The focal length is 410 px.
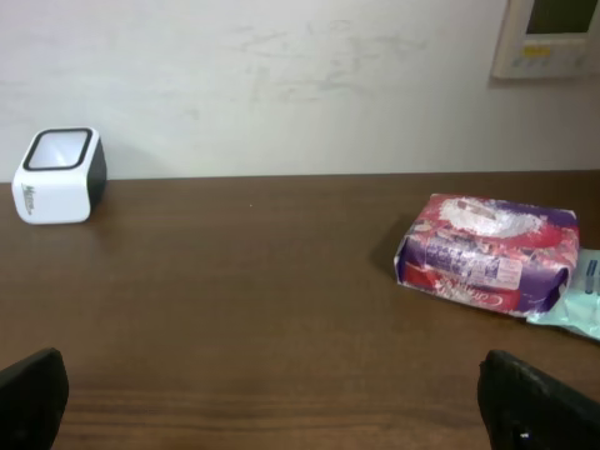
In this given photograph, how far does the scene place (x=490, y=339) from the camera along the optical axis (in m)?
0.342

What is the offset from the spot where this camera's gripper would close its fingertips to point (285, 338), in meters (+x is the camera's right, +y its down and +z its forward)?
(-0.004, 0.059, 0.240)

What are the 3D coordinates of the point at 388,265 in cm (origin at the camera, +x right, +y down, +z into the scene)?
(9.0, 4.2, 42.8)

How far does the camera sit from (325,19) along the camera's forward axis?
53.9cm

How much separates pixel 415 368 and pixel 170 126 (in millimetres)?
467

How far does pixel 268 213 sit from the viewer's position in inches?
20.72

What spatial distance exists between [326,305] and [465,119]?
404 mm

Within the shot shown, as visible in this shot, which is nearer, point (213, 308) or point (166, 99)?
point (213, 308)

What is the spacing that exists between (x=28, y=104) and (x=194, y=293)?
41.4cm

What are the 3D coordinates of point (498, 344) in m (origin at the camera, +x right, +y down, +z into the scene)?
(0.158, 0.096, 0.338)

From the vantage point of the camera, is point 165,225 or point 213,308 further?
point 165,225

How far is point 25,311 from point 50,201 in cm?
17.6

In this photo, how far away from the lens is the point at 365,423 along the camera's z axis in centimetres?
27.1

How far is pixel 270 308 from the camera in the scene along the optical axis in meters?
0.365

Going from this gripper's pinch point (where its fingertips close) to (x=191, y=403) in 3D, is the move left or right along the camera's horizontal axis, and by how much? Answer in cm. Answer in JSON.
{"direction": "left", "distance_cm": 6.7}

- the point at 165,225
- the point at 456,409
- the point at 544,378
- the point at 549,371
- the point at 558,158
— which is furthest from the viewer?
the point at 558,158

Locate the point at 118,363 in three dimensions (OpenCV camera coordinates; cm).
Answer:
(-14.1, 10.7, 30.3)

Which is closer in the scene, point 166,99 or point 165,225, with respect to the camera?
point 165,225

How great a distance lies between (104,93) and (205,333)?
40.9cm

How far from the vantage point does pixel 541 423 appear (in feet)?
0.253

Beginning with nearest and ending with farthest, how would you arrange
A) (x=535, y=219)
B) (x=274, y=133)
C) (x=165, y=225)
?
(x=535, y=219)
(x=165, y=225)
(x=274, y=133)

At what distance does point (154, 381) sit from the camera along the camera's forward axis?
29.0 cm

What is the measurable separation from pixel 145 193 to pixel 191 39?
0.728ft

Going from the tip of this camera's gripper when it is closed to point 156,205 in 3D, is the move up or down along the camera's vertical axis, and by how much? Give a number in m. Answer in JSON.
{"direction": "up", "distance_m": 0.061}

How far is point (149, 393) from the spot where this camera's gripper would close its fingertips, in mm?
228

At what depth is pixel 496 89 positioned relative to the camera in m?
0.601

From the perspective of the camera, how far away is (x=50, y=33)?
51.4 cm
